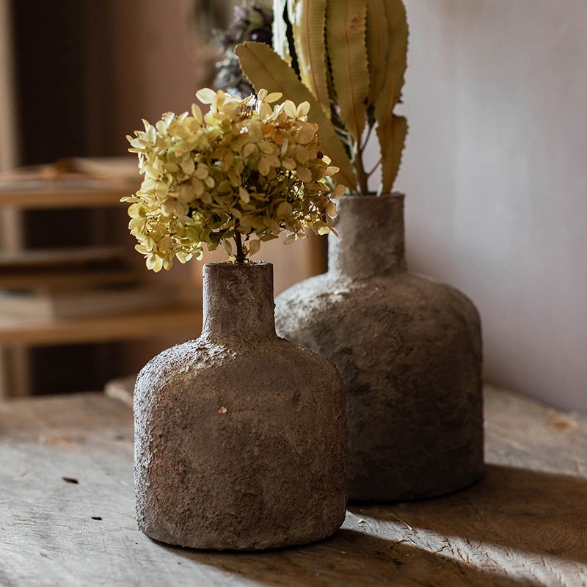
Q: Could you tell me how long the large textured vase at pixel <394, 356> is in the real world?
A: 26.4 centimetres.
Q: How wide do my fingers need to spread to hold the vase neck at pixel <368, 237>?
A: 6.6 centimetres.
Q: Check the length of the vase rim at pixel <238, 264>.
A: 5.3 centimetres.
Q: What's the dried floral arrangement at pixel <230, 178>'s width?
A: 15.1 centimetres.
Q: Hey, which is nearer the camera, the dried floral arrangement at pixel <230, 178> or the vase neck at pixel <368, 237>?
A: The dried floral arrangement.
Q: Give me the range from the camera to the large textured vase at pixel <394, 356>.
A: 116.7 centimetres.
